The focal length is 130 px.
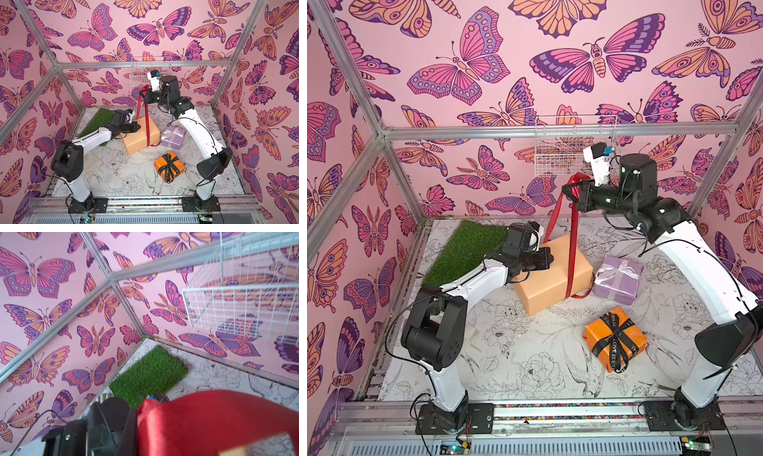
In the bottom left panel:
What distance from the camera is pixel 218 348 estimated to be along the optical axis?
0.549 meters

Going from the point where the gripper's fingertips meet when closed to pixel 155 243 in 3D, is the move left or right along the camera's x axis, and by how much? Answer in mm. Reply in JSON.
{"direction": "right", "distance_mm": 25}

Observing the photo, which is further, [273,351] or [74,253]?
[74,253]

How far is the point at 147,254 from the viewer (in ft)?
1.438

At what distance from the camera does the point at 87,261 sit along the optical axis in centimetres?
55.9

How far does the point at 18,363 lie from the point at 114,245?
23.10 inches

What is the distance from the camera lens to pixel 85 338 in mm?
637

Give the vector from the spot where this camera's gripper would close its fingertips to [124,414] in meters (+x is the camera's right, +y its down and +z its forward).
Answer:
(-0.035, 0.063, 0.118)

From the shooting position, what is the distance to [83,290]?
575 millimetres

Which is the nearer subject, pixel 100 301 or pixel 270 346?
pixel 270 346

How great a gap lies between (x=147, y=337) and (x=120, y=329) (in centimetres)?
18.5

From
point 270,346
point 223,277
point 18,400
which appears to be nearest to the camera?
point 223,277

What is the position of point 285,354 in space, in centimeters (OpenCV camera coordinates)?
(38.3, 2.6, 40.2)

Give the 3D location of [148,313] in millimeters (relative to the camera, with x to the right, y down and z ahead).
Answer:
(-10, -158, 694)

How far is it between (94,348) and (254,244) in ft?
2.282

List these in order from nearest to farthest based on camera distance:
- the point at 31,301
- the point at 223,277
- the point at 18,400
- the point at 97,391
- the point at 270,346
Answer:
the point at 223,277
the point at 270,346
the point at 31,301
the point at 18,400
the point at 97,391

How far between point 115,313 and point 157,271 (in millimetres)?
380

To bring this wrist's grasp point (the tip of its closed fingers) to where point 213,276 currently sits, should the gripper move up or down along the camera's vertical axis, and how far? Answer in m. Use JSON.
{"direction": "up", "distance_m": 0.222}

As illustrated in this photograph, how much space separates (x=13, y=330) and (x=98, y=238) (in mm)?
495

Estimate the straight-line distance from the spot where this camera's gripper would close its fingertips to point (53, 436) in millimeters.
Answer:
232

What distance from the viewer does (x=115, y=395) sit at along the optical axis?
60.5 cm

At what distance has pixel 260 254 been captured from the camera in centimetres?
28.2

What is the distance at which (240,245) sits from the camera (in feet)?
0.855

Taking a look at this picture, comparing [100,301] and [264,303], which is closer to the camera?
[264,303]

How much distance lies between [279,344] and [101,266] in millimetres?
725

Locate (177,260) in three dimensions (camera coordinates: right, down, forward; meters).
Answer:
(0.078, -0.224, 0.366)

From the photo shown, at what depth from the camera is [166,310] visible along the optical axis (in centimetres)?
58.4
